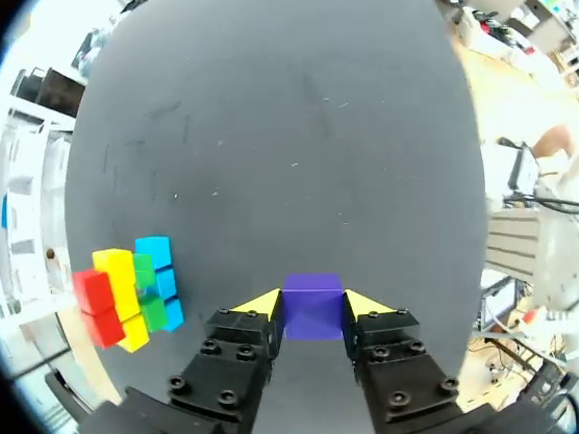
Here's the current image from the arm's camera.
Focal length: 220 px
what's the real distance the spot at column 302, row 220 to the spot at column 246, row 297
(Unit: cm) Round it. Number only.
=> 10
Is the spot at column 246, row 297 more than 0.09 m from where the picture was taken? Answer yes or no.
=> Yes.
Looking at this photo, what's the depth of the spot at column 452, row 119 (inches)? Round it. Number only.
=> 7
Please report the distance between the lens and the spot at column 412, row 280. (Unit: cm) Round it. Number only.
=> 19
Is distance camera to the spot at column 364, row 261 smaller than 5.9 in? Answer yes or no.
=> No.
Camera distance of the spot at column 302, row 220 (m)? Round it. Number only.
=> 0.20
